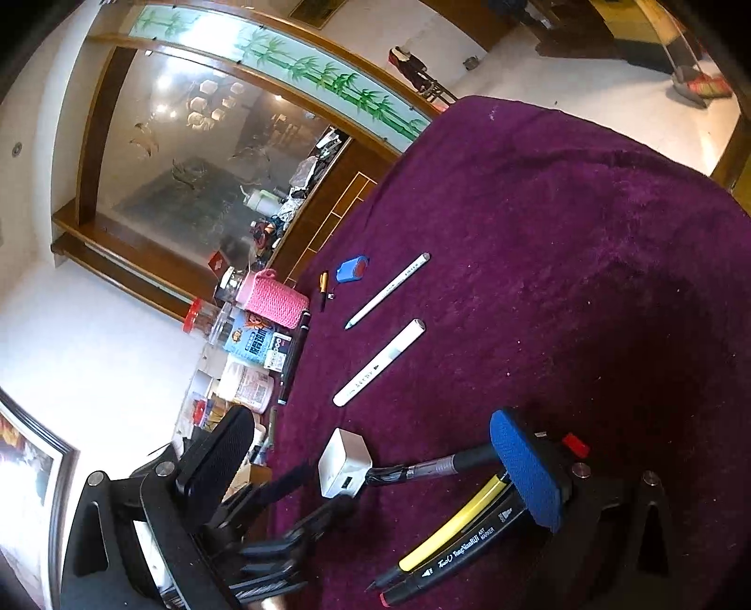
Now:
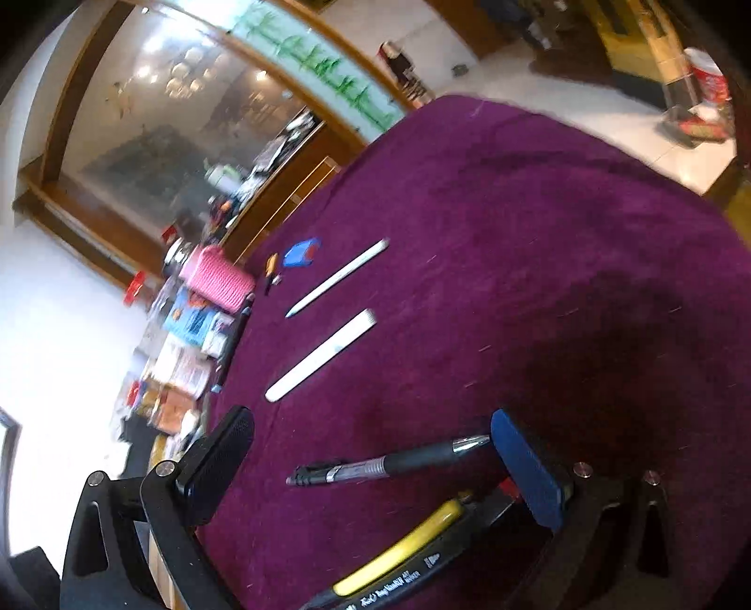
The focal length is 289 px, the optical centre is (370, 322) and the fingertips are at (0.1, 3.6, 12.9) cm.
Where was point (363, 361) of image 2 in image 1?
[417, 364]
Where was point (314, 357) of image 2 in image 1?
[373, 364]
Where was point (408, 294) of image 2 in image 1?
[451, 300]
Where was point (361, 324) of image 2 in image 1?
[413, 331]
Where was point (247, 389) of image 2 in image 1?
[311, 399]
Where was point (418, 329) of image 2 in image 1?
[463, 332]
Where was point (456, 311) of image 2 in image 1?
[494, 313]
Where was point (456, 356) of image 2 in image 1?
[497, 354]
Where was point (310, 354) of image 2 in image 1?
[370, 362]
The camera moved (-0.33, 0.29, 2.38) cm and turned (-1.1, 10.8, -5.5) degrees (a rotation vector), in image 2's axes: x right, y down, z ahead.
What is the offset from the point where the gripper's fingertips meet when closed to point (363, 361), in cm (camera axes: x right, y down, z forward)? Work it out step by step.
In image 1: (417, 364)
Lens distortion: small
Without the rotation = (417, 364) rotated by (1.1, -10.8, 5.5) degrees = (358, 360)
Parallax in x = 358 - 363 = -5 px, too small to triangulate
Depth ≈ 19.5 cm
Right of the camera = (x - centre x) * depth / focal length = (363 - 370) * 19.5 / 289 = -0.5 cm
Down from the camera = (y - centre y) * depth / focal length = (361 - 322) * 19.5 / 289 = 2.6 cm
From the fingertips = (right, down, depth) - fingertips = (-0.5, 2.6, 19.5) - (0.1, 3.6, 12.9) = (-0.6, -1.0, 6.6) cm
Between the fingers? no
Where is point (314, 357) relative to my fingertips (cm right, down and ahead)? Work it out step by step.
In image 1: (373, 364)
Lens distortion: small
Without the rotation = (373, 364) rotated by (1.1, -10.8, 5.5) degrees = (314, 356)
Parallax in y = 356 - 357 = -1 px, too small to triangulate
Depth ≈ 22.6 cm
Right of the camera = (x - centre x) * depth / focal length = (314 - 370) * 22.6 / 289 = -4.4 cm
Down from the camera = (y - centre y) * depth / focal length = (357 - 322) * 22.6 / 289 = 2.7 cm
From the fingertips = (right, down, depth) - fingertips = (-4.4, 2.7, 22.6) - (0.1, 3.6, 12.9) = (-4.5, -0.9, 9.7) cm
Between the fingers? no
